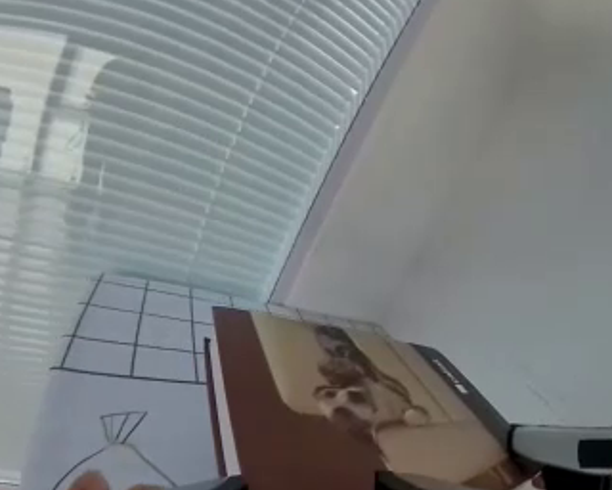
Checking: how far is the brown book at x=306, y=456 from my camera right now in mm? Format: JSON
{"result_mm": 87}
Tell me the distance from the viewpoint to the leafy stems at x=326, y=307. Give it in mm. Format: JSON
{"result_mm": null}
